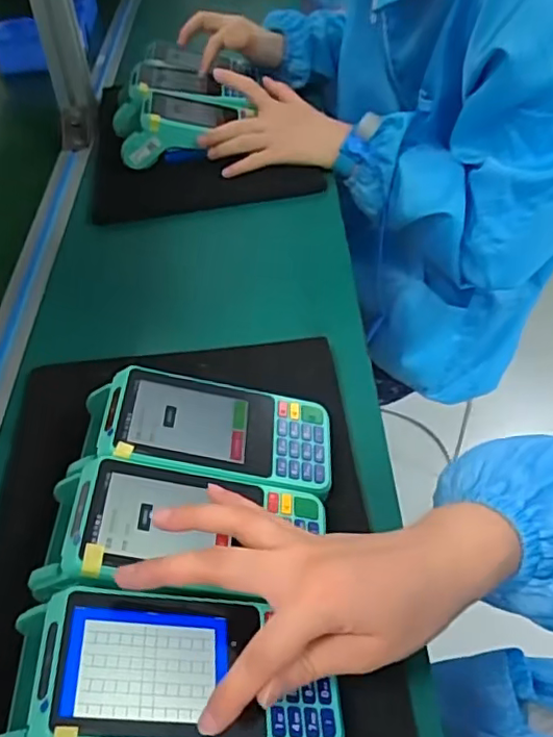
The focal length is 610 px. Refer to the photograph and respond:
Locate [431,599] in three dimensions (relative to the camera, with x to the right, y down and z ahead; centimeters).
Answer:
(7.1, 11.0, 28.3)

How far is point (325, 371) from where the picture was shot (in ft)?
1.529

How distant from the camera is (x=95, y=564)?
30.2 cm

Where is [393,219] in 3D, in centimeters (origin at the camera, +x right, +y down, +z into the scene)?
(12.0, -15.5, 69.6)

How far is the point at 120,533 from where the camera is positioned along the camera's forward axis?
32.0 centimetres

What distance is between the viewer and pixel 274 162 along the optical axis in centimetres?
69.0

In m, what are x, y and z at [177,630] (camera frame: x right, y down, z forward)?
(-0.051, 0.135, 0.293)

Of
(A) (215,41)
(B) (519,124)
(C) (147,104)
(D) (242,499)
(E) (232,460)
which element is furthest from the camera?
(A) (215,41)

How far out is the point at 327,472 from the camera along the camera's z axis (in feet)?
1.282

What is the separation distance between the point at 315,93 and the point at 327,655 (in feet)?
2.436

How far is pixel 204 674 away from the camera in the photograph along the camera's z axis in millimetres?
282

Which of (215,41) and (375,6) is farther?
(215,41)

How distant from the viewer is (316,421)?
0.419 meters

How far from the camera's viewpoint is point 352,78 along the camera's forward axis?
2.926 feet

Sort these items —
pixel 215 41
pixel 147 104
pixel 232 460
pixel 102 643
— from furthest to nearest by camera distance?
pixel 215 41, pixel 147 104, pixel 232 460, pixel 102 643

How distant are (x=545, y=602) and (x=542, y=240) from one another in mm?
431

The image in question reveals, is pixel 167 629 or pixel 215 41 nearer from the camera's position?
pixel 167 629

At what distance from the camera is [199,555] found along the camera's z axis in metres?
0.282

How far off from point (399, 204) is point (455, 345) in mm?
234

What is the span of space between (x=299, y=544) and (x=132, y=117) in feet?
1.970

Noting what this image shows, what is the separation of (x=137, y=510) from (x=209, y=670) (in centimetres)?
9.7

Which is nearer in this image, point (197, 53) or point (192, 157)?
point (192, 157)

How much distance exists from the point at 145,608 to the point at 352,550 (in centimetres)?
11.0
